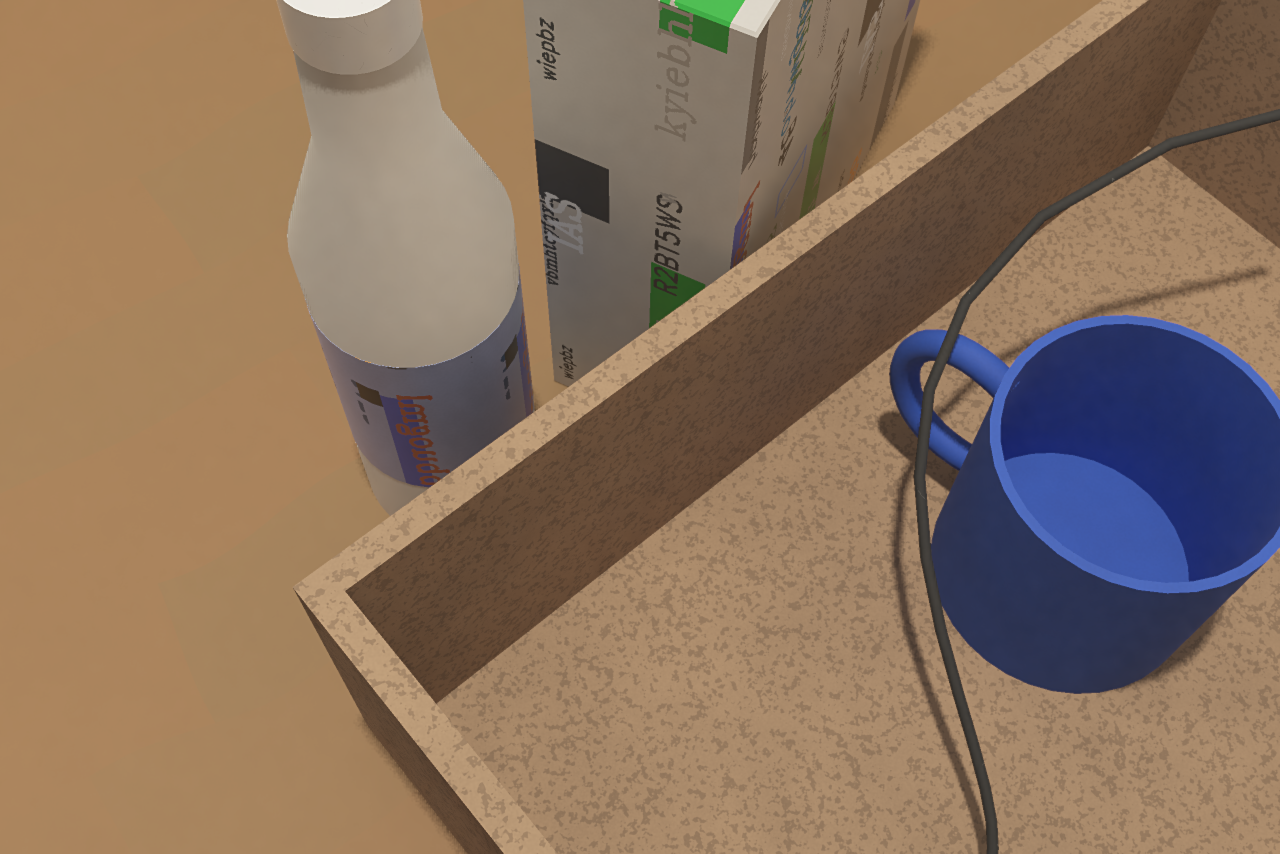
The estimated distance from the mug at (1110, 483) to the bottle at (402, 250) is 0.269 m.
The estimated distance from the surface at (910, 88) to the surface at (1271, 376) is 0.180 m.
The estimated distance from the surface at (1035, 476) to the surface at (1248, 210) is 0.147 m.
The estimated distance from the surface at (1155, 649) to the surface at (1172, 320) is 0.152 m.
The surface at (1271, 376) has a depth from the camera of 0.523 m.
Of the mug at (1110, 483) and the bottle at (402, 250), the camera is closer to the bottle.
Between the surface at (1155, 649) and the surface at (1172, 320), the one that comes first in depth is the surface at (1155, 649).
